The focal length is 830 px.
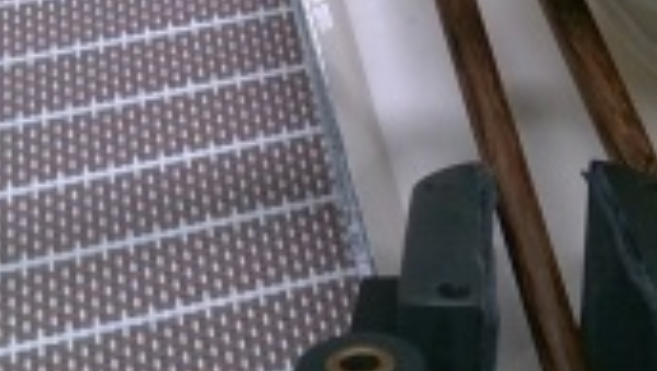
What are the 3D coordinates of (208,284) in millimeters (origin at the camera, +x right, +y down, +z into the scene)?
(-17, 15, 126)

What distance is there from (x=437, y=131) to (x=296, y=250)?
29 millimetres

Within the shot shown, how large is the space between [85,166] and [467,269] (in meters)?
0.080

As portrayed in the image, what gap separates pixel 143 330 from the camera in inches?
4.87

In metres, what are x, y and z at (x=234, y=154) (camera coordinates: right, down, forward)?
(-0.014, -0.005, 0.136)

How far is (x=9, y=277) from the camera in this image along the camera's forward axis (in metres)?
0.130

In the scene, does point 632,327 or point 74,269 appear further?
point 74,269

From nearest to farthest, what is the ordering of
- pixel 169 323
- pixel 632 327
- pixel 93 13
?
pixel 632 327 < pixel 169 323 < pixel 93 13

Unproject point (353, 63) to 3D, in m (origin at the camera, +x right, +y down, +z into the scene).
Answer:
(0.005, -0.021, 0.140)

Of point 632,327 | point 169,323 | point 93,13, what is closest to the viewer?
point 632,327

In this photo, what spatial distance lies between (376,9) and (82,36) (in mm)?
50

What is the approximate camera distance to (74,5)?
0.153 m

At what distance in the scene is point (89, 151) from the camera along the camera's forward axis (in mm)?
139

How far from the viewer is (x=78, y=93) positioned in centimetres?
14.4

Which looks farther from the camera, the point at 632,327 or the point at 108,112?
the point at 108,112

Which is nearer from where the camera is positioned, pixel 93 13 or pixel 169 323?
pixel 169 323

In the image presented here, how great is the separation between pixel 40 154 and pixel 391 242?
5.8cm

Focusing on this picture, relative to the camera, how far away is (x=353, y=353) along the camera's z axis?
0.071 metres

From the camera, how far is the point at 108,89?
0.471 feet

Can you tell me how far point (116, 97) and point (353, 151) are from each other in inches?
1.61

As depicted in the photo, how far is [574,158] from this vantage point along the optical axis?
0.127 meters

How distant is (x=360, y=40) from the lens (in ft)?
0.467
